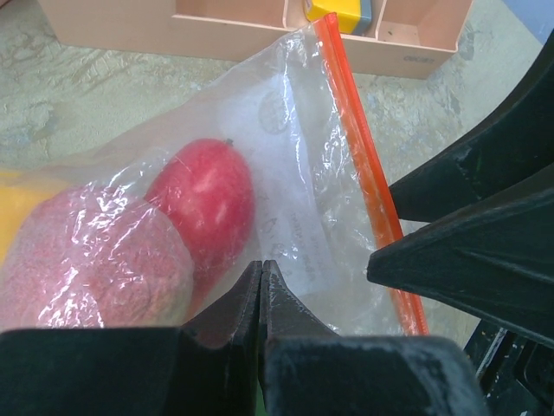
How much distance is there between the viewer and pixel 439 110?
0.333m

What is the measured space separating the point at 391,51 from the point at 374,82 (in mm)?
34

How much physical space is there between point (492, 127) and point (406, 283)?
0.088 m

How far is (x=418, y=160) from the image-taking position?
31.3 cm

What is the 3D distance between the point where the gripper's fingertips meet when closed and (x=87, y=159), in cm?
15.9

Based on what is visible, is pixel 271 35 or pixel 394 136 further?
pixel 394 136

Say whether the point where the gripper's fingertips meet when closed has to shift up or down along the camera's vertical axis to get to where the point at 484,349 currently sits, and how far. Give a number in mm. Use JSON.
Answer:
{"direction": "down", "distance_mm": 96}

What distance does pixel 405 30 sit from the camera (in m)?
0.340

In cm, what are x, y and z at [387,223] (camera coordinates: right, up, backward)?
(5.5, -0.6, -17.4)

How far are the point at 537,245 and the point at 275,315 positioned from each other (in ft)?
0.291

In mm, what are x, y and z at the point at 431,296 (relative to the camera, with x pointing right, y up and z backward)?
(60, -34, -134)

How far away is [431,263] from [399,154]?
0.658 feet

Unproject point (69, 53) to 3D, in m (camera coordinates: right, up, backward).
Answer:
(-0.156, 0.116, -0.245)

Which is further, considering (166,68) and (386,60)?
(386,60)

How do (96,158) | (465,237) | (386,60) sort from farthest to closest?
(386,60), (96,158), (465,237)

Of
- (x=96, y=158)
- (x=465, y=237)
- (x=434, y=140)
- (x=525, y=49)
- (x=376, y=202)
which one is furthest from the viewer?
(x=525, y=49)

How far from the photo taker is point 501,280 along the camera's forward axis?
0.120 m

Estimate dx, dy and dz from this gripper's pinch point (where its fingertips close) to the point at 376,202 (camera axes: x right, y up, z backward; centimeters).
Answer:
(5.7, 2.9, -2.7)

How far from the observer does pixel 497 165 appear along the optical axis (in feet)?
0.540

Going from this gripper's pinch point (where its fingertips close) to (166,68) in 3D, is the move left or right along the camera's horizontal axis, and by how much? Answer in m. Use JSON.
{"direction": "left", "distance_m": 0.082}

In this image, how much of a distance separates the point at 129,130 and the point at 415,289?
0.715ft

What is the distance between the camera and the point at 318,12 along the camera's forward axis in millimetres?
267

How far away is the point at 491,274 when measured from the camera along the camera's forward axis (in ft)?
0.395

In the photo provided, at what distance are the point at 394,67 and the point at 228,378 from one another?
1.065 feet

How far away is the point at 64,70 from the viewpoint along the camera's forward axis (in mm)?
242

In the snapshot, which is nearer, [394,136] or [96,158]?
[96,158]

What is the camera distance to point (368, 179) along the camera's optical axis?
6.88 inches
